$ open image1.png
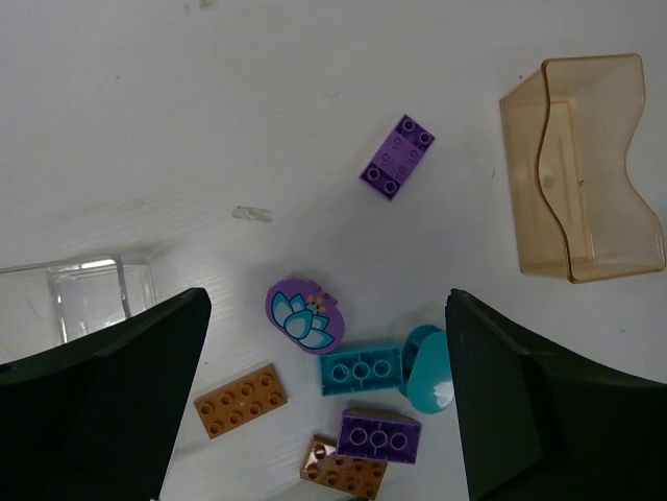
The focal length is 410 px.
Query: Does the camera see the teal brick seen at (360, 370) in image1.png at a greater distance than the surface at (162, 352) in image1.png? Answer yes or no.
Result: yes
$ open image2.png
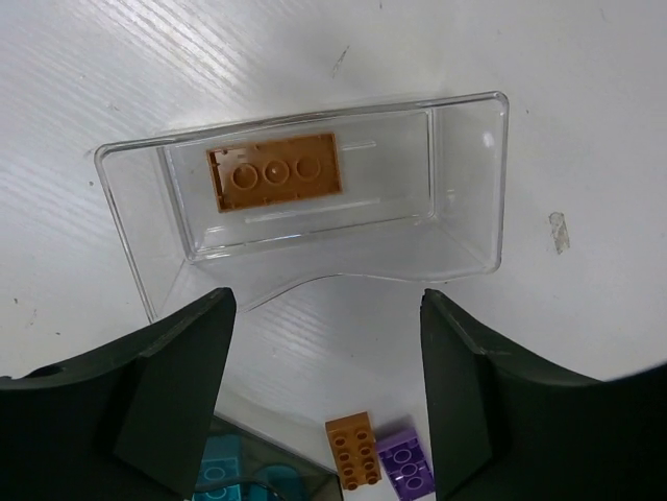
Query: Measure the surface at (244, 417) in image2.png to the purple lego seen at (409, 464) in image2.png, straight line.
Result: ~0.123 metres
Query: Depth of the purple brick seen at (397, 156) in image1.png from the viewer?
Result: ~0.316 metres
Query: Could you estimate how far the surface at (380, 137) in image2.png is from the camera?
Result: ~0.223 metres
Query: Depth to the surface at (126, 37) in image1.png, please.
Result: ~0.308 metres
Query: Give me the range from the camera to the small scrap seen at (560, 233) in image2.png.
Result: ~0.263 metres
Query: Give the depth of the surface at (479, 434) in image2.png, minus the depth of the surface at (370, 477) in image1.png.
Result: -0.243 metres
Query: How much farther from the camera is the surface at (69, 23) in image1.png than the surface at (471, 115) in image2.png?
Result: 0.077 metres
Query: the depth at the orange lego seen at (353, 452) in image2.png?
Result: ~0.297 metres
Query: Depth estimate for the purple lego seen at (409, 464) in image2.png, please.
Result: ~0.294 metres
